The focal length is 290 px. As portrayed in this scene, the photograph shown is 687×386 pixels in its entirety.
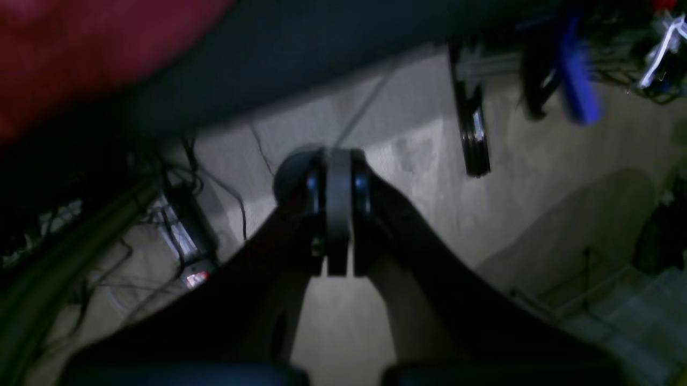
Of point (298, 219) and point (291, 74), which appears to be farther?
point (291, 74)

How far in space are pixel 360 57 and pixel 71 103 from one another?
0.435ft

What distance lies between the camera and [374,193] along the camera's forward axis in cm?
9.0

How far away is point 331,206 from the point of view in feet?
0.294

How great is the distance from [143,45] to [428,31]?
0.458 feet

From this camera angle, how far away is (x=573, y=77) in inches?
9.24

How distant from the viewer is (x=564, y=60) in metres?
0.230

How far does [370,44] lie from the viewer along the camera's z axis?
0.506 feet

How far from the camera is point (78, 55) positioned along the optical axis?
0.114 metres

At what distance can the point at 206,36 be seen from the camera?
12.9cm

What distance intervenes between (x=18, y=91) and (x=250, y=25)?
3.70 inches

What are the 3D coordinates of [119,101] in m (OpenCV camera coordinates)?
(-0.099, -0.041, 0.129)

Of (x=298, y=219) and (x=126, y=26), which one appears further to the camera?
(x=126, y=26)

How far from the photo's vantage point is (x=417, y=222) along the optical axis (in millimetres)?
78

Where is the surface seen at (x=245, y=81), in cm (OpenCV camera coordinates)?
(-4.8, -5.4, 14.1)

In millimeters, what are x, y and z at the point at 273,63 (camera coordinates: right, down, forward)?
(-34, -63, 142)

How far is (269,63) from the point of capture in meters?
0.142

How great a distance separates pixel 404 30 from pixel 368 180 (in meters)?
0.109

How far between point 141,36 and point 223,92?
0.036m

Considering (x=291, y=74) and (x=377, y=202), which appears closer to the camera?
(x=377, y=202)

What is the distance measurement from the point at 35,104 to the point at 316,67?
11.8 centimetres
